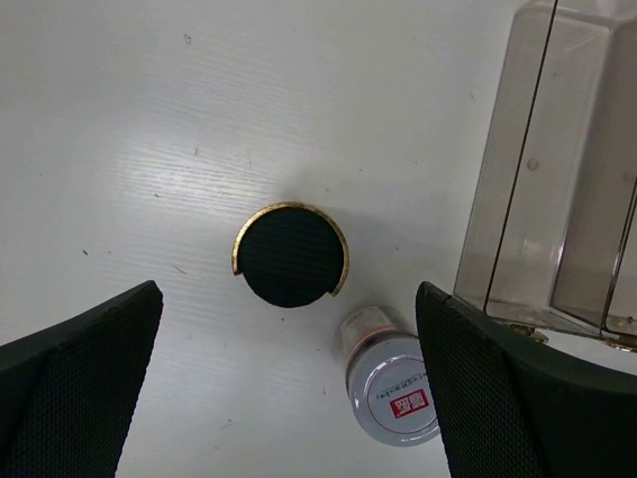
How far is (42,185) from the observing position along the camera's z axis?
1.040ft

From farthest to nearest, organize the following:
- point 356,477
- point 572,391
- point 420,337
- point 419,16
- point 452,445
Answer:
1. point 356,477
2. point 419,16
3. point 420,337
4. point 452,445
5. point 572,391

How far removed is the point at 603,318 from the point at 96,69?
1.282ft

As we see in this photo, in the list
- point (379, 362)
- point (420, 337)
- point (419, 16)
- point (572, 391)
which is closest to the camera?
point (572, 391)

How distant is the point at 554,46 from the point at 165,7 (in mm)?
290

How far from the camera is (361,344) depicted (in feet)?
0.89

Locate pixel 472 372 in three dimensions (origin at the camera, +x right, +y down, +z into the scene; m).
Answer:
(0.034, 0.029, 0.097)

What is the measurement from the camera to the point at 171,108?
319mm

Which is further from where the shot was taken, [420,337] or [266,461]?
[266,461]

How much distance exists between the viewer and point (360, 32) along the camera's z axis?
0.32 m

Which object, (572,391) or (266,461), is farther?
(266,461)

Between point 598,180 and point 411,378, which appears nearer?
point 411,378

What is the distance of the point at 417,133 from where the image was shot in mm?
333

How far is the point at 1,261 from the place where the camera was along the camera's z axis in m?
0.32

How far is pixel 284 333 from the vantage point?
13.33 inches

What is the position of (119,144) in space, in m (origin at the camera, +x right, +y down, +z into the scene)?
(-0.146, -0.069, 0.318)

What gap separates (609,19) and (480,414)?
0.36 meters

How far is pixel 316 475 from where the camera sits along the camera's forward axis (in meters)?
0.35

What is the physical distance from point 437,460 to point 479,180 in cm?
22.4

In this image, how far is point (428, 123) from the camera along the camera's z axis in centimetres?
33.3

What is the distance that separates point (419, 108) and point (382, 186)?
0.209ft

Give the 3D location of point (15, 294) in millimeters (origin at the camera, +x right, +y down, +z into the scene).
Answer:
(-229, 42, 322)
